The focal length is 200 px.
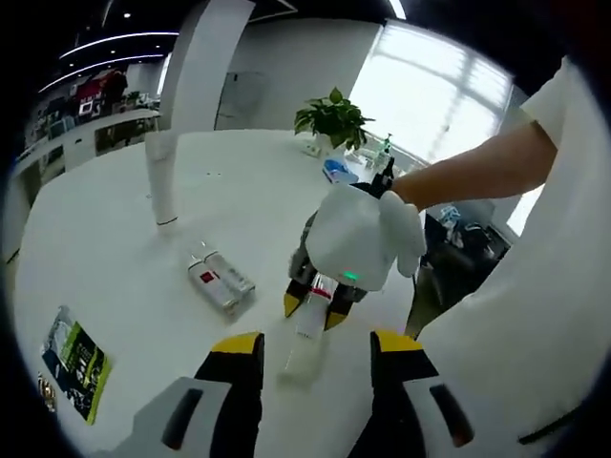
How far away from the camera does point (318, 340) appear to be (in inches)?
8.42

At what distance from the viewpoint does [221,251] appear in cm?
31.1

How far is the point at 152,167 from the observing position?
20.2 cm

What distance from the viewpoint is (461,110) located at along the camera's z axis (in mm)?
1394

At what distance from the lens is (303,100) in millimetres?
2180

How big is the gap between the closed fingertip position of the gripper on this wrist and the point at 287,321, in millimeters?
147

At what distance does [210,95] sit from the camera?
1843 mm

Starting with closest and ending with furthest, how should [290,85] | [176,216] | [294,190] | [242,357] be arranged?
[242,357], [176,216], [294,190], [290,85]

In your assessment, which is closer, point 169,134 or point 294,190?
point 169,134

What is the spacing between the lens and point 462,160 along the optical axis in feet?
0.58

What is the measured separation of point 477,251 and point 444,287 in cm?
40.7

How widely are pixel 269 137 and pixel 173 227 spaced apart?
0.95 meters

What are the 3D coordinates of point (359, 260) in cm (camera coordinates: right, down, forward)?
(3.0, 1.2, 13.2)

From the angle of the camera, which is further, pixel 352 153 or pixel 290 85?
pixel 290 85

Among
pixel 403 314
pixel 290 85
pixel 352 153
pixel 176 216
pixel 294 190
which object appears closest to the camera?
pixel 176 216

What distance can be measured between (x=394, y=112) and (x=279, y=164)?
6.268 feet

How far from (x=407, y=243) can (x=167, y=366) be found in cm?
26.8

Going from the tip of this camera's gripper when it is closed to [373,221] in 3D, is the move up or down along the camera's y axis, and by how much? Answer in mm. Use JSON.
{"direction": "up", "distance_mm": 64}

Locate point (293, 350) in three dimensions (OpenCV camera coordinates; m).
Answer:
(-0.023, 0.120, 0.201)

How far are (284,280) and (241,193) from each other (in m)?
0.28

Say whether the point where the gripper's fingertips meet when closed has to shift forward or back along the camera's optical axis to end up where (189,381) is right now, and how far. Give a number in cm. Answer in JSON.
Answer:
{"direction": "back", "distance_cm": 7.3}

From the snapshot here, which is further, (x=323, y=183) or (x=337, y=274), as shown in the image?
(x=323, y=183)

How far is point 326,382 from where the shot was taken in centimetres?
20.3

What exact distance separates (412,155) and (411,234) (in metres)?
2.27

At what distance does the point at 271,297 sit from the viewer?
0.913 ft

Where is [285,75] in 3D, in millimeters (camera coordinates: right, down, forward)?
(-401, -2328, 2082)

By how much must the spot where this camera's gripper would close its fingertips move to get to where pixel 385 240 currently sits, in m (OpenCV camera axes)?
(0.049, -0.051, 0.003)
